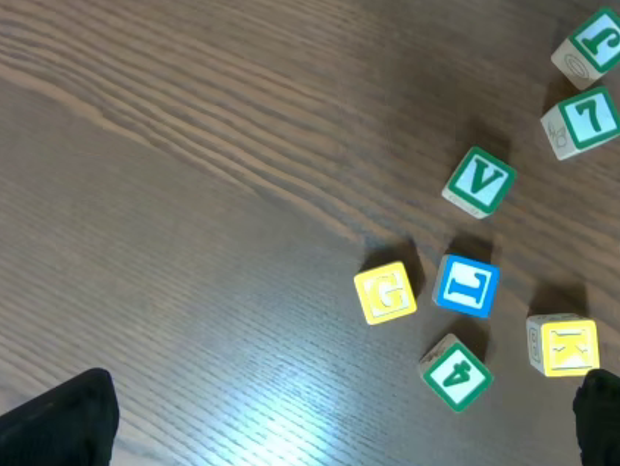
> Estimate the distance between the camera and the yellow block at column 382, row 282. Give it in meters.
Approximately 0.28 meters.
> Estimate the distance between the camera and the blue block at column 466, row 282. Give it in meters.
Approximately 0.27 meters.
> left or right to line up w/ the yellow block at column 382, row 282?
That's right.
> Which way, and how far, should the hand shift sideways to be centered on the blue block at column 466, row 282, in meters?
It comes to 0.07 meters to the right.
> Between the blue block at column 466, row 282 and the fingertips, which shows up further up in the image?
In the image, the blue block at column 466, row 282 appears further up.
